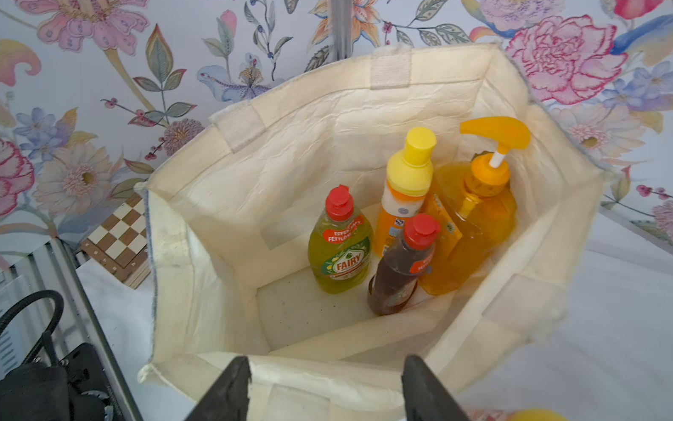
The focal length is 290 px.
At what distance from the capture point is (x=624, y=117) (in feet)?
1.479

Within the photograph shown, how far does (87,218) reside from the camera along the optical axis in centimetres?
52.3

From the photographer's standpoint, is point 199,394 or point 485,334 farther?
point 485,334

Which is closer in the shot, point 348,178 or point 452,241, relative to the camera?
point 452,241

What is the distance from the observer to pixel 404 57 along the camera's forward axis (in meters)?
0.260

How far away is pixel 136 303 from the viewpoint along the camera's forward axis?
0.442m

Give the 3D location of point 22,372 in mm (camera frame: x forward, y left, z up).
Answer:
(278, 323, -156)

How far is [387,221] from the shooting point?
1.148 ft

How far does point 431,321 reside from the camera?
380 mm

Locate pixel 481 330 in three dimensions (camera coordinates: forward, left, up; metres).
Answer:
(0.191, -0.094, -0.073)

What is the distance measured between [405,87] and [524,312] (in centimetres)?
20.0

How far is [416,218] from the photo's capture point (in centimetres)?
26.8

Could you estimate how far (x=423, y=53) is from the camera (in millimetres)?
258

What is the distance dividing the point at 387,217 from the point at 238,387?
0.915 feet

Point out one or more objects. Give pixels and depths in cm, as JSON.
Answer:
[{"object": "glossy green bottle", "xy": [339, 250], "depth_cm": 33.0}, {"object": "slim dark-red bottle", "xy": [401, 267], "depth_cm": 29.5}, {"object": "orange bottle", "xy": [407, 188], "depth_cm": 29.3}]

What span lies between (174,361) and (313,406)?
90 millimetres

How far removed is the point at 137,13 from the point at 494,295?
0.563 metres

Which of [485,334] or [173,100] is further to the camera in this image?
[173,100]
